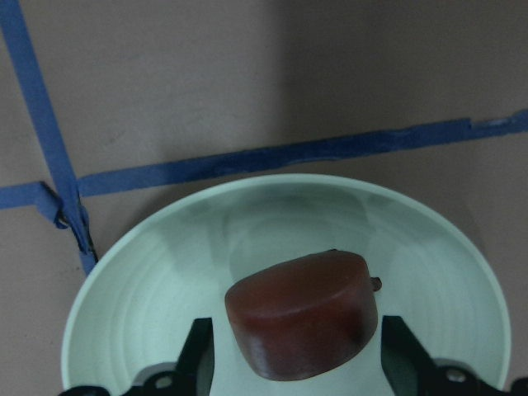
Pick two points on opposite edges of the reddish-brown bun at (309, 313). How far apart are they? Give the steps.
Physical size ≈ 4.6 cm
Edges: (289, 260), (330, 369)
Size in pixels = sqrt((330 - 289)^2 + (369 - 260)^2) = 116 px
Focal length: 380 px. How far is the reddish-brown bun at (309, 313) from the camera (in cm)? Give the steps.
Depth = focal length * physical size / size in pixels = 380 * 4.6 / 116 = 15.1 cm
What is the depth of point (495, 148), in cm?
16.6
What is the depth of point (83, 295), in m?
0.150
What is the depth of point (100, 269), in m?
0.147
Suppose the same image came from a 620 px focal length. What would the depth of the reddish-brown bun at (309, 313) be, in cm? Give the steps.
Depth = focal length * physical size / size in pixels = 620 * 4.6 / 116 = 24.6 cm
